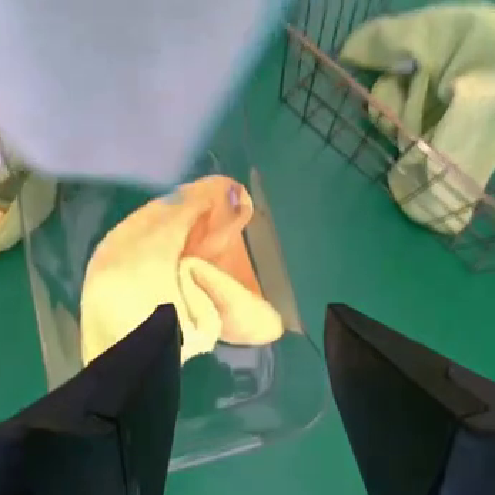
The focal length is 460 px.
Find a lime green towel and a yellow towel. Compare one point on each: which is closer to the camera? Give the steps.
Lime green towel: pixel (12, 187), depth ≈ 36.9 cm
Yellow towel: pixel (170, 257), depth ≈ 30.9 cm
Comparison: 30.9 < 36.9
Closer: yellow towel
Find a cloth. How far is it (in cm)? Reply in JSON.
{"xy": [465, 47], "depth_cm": 36.1}
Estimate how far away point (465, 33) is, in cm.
36.0
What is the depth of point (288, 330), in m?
0.386
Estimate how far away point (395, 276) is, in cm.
40.0
